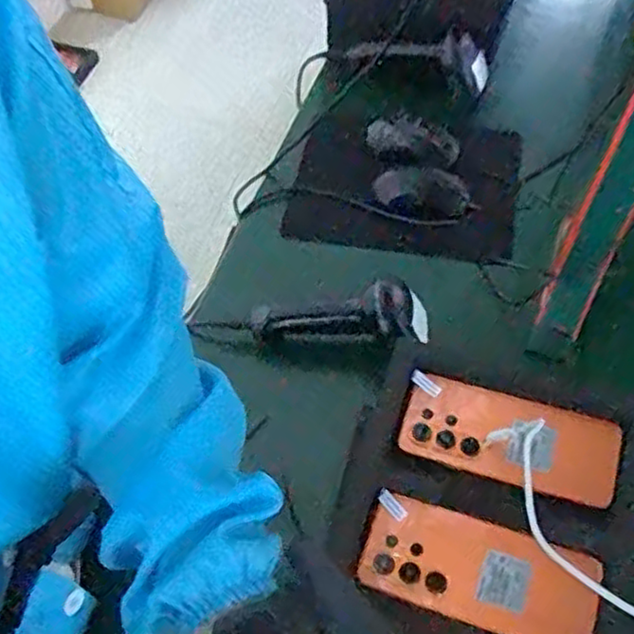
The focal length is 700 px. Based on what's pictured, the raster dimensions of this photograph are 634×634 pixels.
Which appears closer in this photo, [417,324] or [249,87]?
[417,324]

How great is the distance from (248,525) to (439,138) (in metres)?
0.614

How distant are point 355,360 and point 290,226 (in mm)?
223

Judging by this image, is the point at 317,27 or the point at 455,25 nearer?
the point at 455,25

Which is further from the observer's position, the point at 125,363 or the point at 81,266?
the point at 125,363

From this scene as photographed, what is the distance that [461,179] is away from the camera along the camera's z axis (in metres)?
0.812

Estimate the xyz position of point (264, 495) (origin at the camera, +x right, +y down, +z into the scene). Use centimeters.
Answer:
(-2.7, 9.2, 35.6)

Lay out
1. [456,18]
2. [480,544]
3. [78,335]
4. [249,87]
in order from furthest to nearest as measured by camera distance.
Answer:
[249,87], [456,18], [480,544], [78,335]

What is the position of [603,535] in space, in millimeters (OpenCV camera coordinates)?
(215, 165, 520)

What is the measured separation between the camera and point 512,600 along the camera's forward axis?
1.636 feet

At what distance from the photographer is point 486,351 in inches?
28.97

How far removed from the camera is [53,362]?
31.5cm

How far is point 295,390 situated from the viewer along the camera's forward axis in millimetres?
678

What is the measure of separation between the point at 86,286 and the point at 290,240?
516mm

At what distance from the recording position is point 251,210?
2.750 ft

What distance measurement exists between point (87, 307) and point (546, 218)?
1.942 ft

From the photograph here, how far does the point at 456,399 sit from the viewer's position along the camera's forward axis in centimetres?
58.4

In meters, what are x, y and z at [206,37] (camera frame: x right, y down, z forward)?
(-0.345, -0.855, 2.276)

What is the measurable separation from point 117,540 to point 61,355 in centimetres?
11.6

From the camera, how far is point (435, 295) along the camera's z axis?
0.769 m

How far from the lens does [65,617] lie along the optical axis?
1.588ft

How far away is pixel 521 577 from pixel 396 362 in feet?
0.742

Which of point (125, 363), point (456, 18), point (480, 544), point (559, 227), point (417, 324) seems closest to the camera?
point (125, 363)
